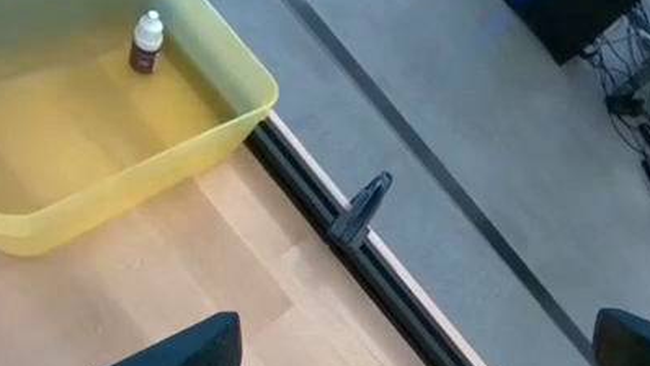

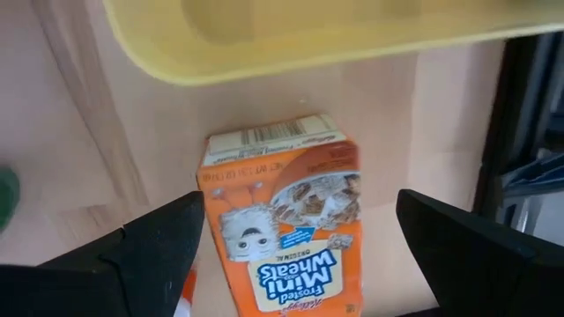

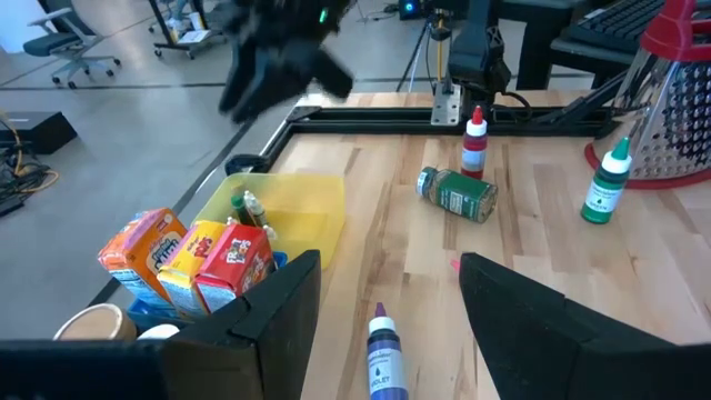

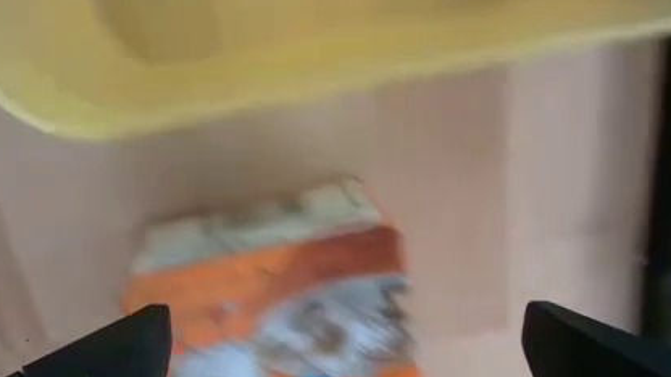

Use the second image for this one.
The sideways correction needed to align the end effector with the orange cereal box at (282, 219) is 1cm left.
